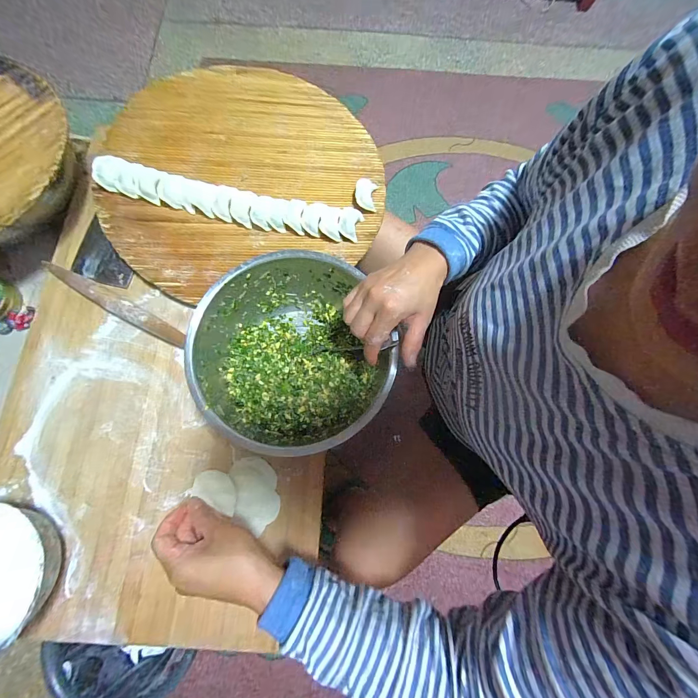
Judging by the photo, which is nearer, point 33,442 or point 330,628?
point 330,628

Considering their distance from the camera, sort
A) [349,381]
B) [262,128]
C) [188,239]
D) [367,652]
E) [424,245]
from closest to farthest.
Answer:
[367,652] < [424,245] < [349,381] < [188,239] < [262,128]

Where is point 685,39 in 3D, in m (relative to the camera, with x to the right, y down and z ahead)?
(0.198, -0.182, 0.183)

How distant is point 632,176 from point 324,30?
1.72 metres

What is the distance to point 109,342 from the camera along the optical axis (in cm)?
46.0

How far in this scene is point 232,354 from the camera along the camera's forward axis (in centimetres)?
43.1

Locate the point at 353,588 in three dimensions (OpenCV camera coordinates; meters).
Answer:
(0.004, 0.241, 0.312)

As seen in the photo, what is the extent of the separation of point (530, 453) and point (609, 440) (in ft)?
0.19

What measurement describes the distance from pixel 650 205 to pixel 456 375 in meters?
0.20

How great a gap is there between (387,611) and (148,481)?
13.17 inches

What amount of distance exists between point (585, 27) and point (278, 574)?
2430 mm

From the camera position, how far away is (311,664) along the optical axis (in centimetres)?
26.4

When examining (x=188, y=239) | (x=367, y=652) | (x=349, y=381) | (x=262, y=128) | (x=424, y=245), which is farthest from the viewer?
(x=262, y=128)

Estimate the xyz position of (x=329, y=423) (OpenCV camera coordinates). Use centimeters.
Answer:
(-2.5, 9.6, 40.3)

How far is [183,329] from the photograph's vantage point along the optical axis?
46.7 cm

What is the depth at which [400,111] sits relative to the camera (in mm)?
1264

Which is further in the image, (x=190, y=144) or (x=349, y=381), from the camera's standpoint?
(x=190, y=144)

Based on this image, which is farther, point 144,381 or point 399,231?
point 399,231

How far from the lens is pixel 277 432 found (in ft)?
1.29

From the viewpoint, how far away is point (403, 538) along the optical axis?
0.44m

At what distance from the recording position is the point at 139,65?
4.030 ft

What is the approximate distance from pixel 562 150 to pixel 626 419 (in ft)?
0.74

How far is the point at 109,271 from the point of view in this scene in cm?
48.6
